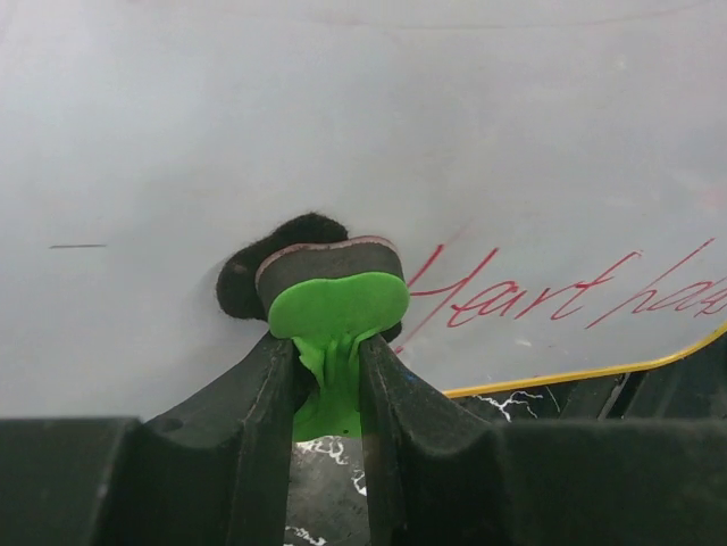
Q: How much is the distance from the spot at pixel (397, 303) to the green eraser seen at (339, 305)? Answer in cm.
A: Roughly 1.5 cm in a straight line.
Q: The spot at pixel (467, 479): less than 9 cm from camera? (Y/N)
A: Y
Q: the depth at the green eraser seen at (339, 305)? Answer in cm.
A: Approximately 12.1 cm.
Q: Looking at this photo, is the red handwriting seen at (546, 294) or the spot at pixel (325, 474) farther from where the picture was taken?
A: The spot at pixel (325, 474) lies farther out.
Q: How far apart, point to point, are the whiteboard seen at (201, 137) and the red handwriting seen at (546, 294)? Answer in cm.
A: Roughly 12.8 cm.
Q: Nearer to camera: the spot at pixel (397, 303), or the spot at pixel (22, 125)?
A: The spot at pixel (22, 125).
Q: Measure the spot at pixel (467, 479) to the spot at pixel (590, 40), straight line. Answer in cm.
A: About 10.0 cm, straight-line.
